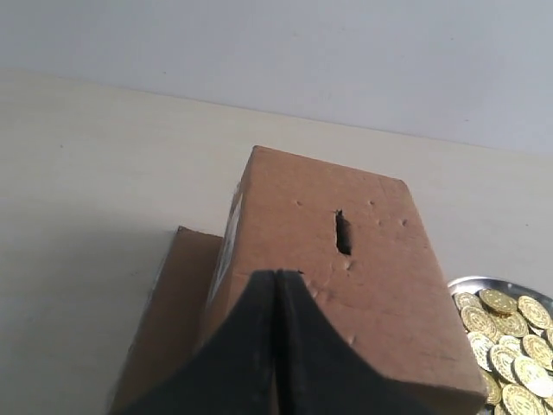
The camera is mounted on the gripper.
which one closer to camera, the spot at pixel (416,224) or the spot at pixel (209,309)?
the spot at pixel (209,309)

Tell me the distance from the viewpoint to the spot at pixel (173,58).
about 0.598 metres

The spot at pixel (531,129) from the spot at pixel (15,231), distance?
about 0.779 metres

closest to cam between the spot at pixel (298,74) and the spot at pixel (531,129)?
the spot at pixel (298,74)

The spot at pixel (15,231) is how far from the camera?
about 0.356 metres

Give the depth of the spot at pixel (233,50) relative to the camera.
about 0.601 metres

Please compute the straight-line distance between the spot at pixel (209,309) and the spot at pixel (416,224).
about 0.158 metres

